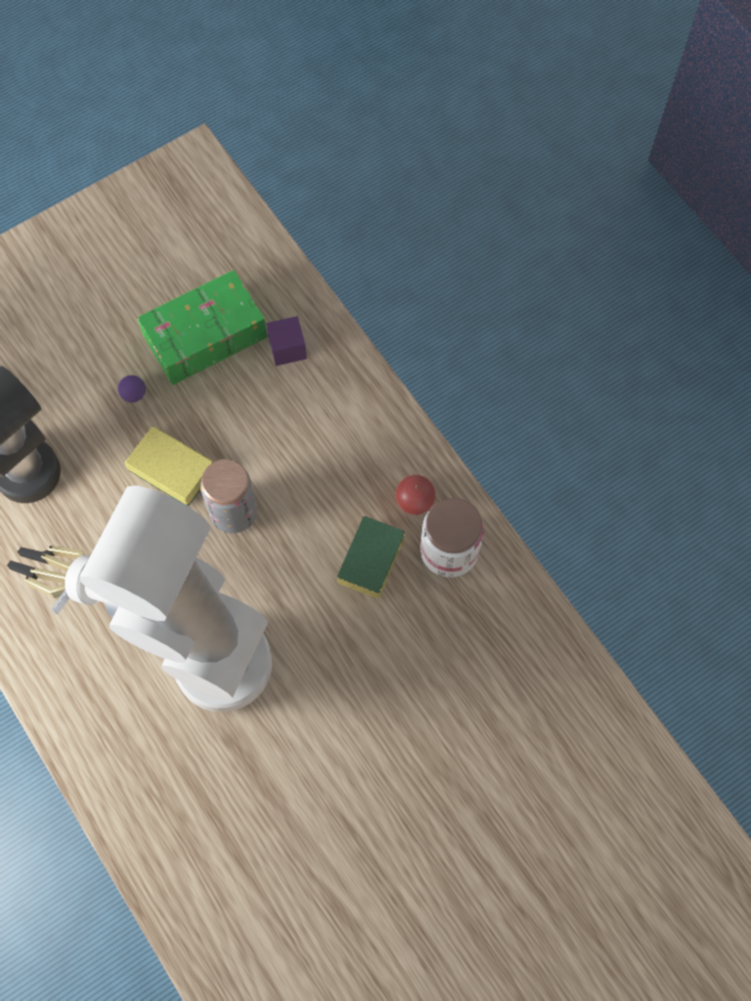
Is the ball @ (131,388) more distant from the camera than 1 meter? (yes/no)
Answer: yes
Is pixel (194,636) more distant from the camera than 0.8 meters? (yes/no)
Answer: yes
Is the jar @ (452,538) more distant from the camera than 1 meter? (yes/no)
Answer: yes
